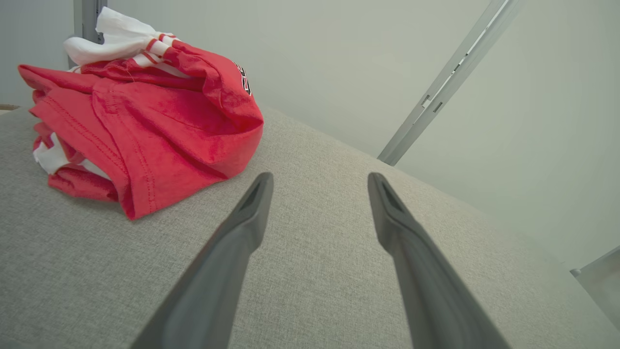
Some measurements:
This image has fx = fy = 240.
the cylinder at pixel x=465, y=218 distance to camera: can't see any cylinder
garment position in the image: x=145, y=121
